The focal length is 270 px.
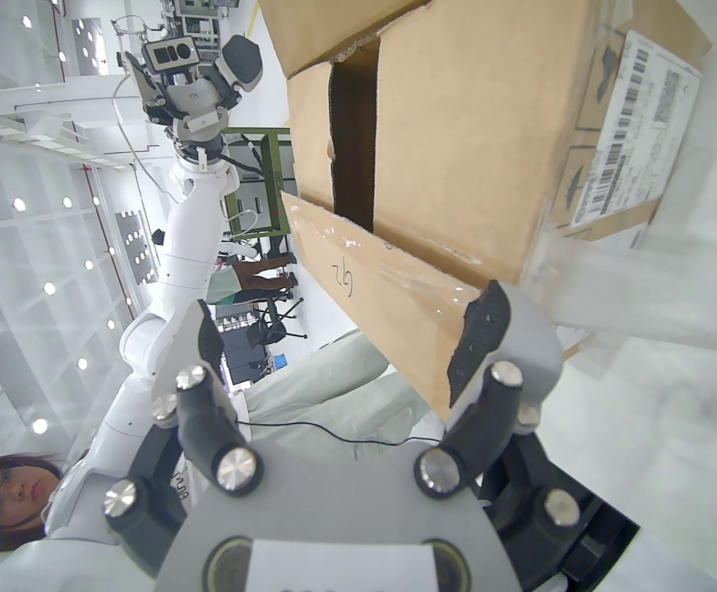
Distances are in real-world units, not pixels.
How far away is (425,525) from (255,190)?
203.9 cm

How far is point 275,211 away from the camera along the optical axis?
1854mm

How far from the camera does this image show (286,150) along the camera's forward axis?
67.45 inches

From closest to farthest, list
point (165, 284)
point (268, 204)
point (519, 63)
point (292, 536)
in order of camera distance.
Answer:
1. point (292, 536)
2. point (519, 63)
3. point (165, 284)
4. point (268, 204)

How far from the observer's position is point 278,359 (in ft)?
15.25

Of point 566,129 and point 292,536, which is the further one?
point 566,129

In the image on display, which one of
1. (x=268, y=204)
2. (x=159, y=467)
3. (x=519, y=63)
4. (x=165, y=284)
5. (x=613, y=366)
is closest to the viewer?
(x=159, y=467)

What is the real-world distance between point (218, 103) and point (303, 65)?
13.2 centimetres

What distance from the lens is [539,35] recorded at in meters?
0.08

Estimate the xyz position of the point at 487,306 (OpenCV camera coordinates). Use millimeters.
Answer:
(48, 7, 91)

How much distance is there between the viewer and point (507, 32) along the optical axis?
92mm

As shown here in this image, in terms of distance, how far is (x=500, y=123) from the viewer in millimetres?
104

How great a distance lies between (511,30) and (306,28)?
0.19 meters

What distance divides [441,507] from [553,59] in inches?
5.31

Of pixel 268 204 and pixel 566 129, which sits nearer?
pixel 566 129

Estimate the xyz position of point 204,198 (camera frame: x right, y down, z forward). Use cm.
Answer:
(-23.0, -14.0, 41.4)

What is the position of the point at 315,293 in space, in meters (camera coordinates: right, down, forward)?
(-0.387, 0.068, 2.939)

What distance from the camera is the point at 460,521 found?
0.05 m

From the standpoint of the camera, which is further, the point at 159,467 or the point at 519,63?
the point at 519,63

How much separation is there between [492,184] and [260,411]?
0.78m

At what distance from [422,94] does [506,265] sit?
0.327 feet

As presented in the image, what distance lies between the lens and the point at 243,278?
10.570ft

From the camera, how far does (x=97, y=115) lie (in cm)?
450.6
